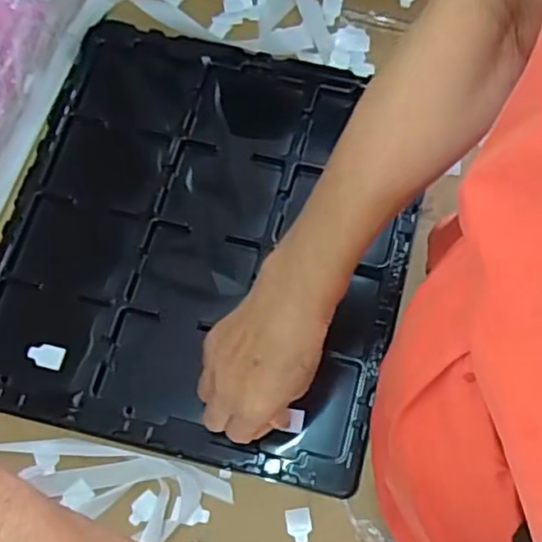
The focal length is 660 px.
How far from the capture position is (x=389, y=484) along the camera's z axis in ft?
1.177

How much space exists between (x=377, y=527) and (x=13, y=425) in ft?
0.961

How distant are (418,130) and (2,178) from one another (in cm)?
38.0

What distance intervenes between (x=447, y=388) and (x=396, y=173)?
0.139 m

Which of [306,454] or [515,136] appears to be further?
[306,454]

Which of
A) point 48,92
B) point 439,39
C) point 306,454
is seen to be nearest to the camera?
point 439,39

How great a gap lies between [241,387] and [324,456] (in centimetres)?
10.1

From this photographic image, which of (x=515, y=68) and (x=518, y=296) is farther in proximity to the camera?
(x=515, y=68)

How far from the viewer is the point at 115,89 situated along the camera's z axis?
0.635 meters

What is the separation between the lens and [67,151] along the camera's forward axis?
1.993 ft

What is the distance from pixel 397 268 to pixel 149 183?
23.3 centimetres

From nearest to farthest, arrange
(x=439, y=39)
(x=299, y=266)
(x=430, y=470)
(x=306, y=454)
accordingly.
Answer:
(x=430, y=470)
(x=439, y=39)
(x=299, y=266)
(x=306, y=454)

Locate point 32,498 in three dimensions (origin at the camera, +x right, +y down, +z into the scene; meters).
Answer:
(-0.090, 0.087, 0.245)

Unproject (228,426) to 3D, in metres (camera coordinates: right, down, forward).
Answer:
(-0.031, 0.114, 0.471)

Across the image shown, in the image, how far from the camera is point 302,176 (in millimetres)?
591

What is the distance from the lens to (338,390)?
51.4 cm

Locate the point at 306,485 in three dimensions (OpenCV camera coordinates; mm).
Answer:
(27, 164, 483)

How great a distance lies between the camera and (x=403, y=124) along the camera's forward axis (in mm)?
369

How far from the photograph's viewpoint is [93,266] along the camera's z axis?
0.569 m

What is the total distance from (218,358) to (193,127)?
0.255 m

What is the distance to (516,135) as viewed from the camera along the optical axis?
0.228m

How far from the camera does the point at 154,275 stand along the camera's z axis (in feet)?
1.831

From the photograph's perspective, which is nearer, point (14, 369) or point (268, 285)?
point (268, 285)
